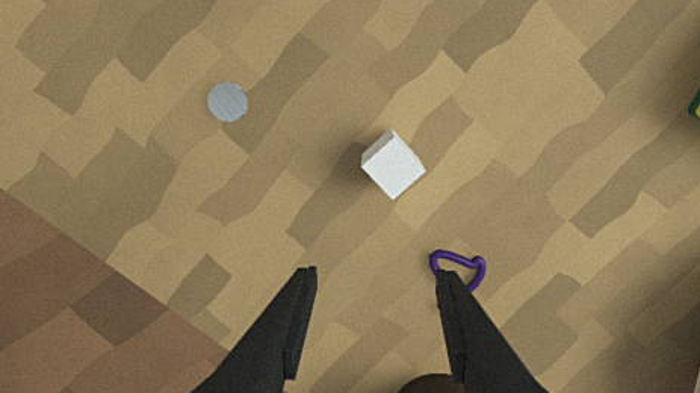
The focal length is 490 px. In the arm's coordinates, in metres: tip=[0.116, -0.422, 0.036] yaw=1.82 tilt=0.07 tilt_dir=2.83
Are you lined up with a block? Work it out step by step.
Block: pixel (392, 164)
Going straight down, the gripper lands at: (370, 175)
Error right in the picture: about 0.010 m
Error up in the picture: about 0.013 m
Picture right, in the arm's axes = (cos(yaw), sin(yaw)) = (cos(1.82), sin(1.82)) = (-0.247, 0.969)
Picture up, in the arm's axes = (-sin(yaw), cos(yaw)) = (-0.969, -0.247)
Move = error right * picture right + error up * picture up = 0.010 * (-0.247, 0.969) + 0.013 * (-0.969, -0.247) = (-0.015, 0.006) m
Goal = tip + move = (0.116, -0.422) + (-0.015, 0.006) = (0.101, -0.416) m
Length of the move = sqrt((-0.015)^2 + 0.006^2) = 0.016 m
Lined up (within 0.02 m)? 0.016 < 0.02, so yes
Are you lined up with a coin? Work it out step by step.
Coin: pixel (227, 102)
Going straight down, the gripper lands at: (370, 175)
Error right in the picture: about -0.073 m
Error up in the picture: about 0.038 m
Picture right, in the arm's axes = (cos(yaw), sin(yaw)) = (cos(1.82), sin(1.82)) = (-0.247, 0.969)
Picture up, in the arm's axes = (-sin(yaw), cos(yaw)) = (-0.969, -0.247)
Move = error right * picture right + error up * picture up = -0.073 * (-0.247, 0.969) + 0.038 * (-0.969, -0.247) = (-0.019, -0.080) m
Goal = tip + move = (0.116, -0.422) + (-0.019, -0.080) = (0.097, -0.502) m
Length of the move = sqrt((-0.019)^2 + (-0.080)^2) = 0.082 m
Lined up (within 0.02 m)? 0.082 >= 0.02, so no
